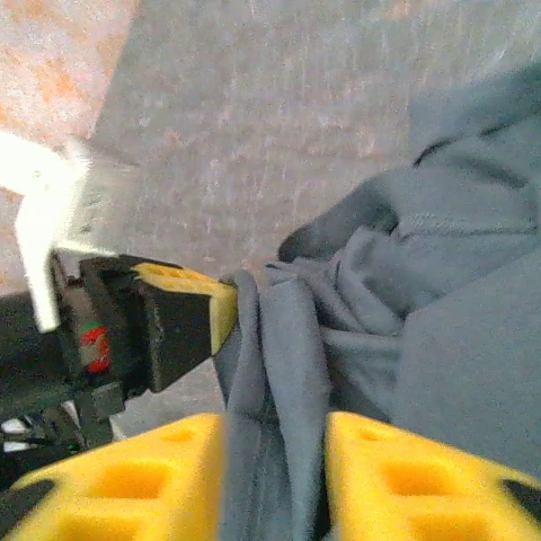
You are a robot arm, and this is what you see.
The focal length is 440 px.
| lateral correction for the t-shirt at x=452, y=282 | 67mm right |
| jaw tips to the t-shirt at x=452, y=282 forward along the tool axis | 80mm |
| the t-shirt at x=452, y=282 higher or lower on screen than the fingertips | higher |
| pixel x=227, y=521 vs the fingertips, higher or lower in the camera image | lower |
